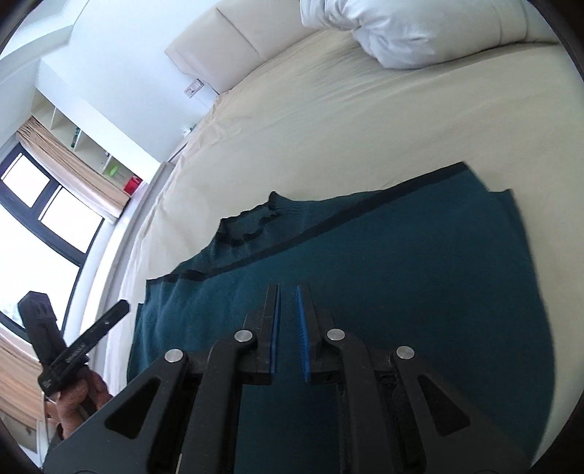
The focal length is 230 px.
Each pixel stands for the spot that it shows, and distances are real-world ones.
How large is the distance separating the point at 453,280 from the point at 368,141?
18.7 cm

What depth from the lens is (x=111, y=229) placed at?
6.447ft

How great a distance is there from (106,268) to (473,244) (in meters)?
1.802

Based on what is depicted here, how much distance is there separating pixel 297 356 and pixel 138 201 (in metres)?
1.800

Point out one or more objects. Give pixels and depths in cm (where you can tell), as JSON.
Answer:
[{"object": "window", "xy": [37, 219]}, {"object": "sweater", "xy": [402, 255], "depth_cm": 14.2}]

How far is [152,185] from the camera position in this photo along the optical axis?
5.016ft

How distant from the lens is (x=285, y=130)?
36.4 cm

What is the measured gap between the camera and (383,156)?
213 millimetres

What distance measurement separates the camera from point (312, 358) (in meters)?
0.071

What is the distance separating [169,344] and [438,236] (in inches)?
11.35

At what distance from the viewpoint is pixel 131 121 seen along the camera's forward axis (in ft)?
4.633

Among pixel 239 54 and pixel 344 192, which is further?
pixel 239 54

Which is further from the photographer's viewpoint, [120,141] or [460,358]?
[120,141]

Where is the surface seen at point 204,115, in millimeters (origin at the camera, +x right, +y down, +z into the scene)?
(-739, -1084, 1714)

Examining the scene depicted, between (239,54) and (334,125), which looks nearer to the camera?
(334,125)

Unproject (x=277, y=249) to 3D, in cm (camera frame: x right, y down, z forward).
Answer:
(-0.8, 1.4, 21.4)

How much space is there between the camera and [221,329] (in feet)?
0.629

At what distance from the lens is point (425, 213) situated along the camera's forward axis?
0.147 metres
